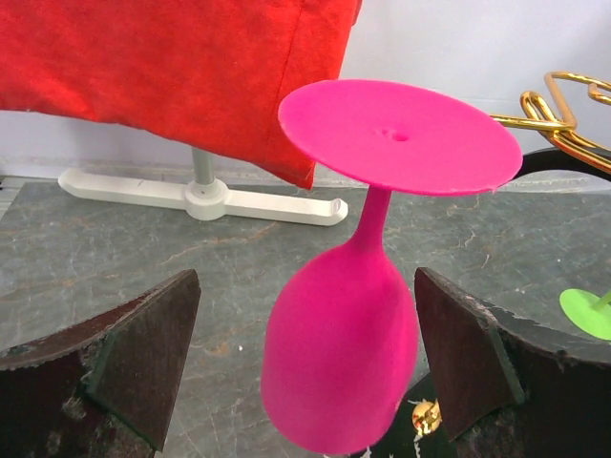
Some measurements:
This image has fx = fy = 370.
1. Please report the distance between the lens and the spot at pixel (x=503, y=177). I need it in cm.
Around 10 cm.
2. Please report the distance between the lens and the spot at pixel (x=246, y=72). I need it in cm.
Around 25 cm.
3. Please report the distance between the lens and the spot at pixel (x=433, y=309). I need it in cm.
Around 13 cm.
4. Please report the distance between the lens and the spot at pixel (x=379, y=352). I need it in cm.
Around 14 cm.
